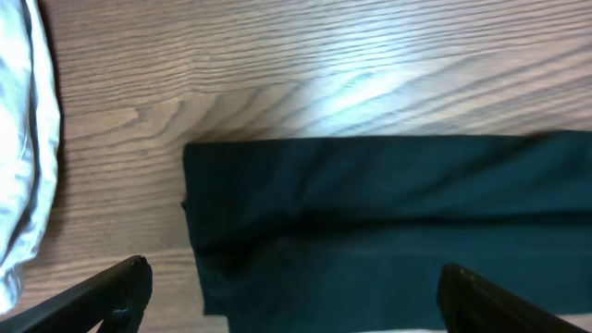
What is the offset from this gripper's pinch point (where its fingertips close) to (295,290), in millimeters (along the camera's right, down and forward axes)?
(0, 66, 147)

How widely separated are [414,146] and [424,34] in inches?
3.33

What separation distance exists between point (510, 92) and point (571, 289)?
175 mm

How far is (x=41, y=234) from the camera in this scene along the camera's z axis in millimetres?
221

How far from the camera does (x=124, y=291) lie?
8.2cm

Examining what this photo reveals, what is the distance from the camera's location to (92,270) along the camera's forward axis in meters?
0.264

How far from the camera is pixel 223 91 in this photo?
0.772 feet

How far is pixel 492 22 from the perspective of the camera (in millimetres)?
223

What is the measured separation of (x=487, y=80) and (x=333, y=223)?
16.3cm

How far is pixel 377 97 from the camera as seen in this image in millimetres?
234

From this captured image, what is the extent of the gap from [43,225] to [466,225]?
1.049ft

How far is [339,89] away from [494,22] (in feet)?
0.409

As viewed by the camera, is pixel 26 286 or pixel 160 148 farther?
pixel 26 286

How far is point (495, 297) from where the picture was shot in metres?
0.070

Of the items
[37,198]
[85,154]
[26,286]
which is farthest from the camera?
[26,286]

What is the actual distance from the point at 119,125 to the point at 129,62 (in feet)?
0.165

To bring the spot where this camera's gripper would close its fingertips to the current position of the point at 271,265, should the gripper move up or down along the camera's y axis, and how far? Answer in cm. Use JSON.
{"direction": "down", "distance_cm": 4.1}

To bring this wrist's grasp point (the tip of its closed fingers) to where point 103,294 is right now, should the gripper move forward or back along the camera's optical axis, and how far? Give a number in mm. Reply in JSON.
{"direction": "back", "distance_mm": 22}

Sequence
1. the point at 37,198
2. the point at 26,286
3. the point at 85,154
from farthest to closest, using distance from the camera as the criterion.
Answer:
the point at 26,286, the point at 85,154, the point at 37,198

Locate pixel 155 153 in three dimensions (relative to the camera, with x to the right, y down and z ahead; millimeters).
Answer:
(-115, -11, 244)

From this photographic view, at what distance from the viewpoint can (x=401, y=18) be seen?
0.733 ft

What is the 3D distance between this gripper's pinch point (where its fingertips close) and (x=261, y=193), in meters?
0.131

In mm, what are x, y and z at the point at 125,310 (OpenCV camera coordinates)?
(-48, 40, 83)

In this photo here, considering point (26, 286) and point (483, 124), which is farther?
point (26, 286)

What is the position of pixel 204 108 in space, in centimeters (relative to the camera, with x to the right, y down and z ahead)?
(-7.3, -4.6, 23.8)

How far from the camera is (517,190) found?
224 millimetres
